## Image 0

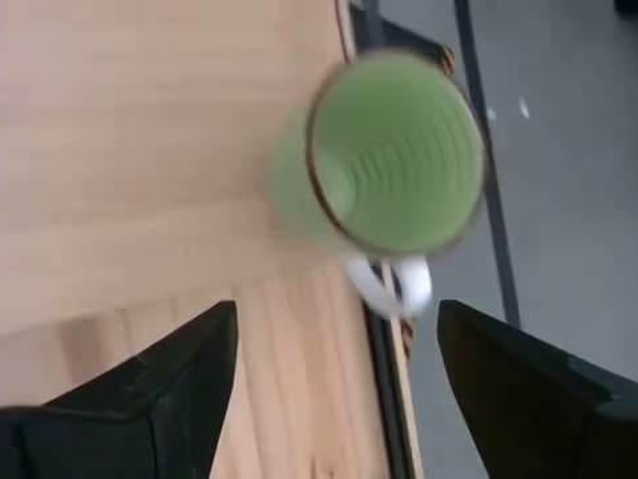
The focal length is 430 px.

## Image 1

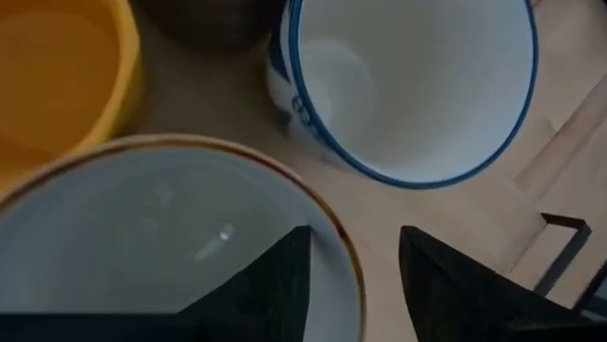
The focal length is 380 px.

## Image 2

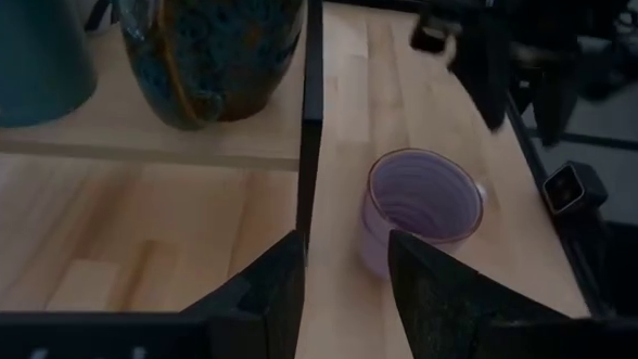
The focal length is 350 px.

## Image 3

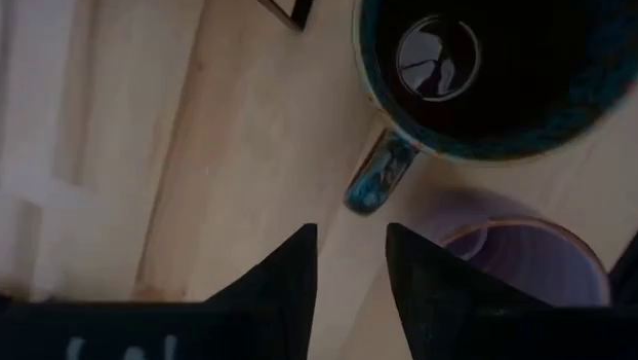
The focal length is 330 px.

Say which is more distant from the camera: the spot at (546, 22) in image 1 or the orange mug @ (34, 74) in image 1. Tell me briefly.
The spot at (546, 22) in image 1 sits farther back.
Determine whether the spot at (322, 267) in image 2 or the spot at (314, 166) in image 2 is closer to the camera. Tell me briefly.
Looks like the spot at (314, 166) in image 2.
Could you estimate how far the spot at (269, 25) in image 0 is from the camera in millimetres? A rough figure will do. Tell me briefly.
Around 271 millimeters.
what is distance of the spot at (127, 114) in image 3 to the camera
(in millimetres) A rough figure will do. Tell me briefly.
Roughly 249 millimeters.
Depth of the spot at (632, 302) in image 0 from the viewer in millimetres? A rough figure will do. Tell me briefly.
Close to 1762 millimeters.
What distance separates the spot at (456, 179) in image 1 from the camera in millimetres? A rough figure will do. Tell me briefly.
Roughly 115 millimeters.
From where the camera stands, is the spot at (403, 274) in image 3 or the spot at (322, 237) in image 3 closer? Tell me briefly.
The spot at (403, 274) in image 3, it seems.
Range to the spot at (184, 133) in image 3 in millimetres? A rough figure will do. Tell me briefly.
Looks like 247 millimeters.
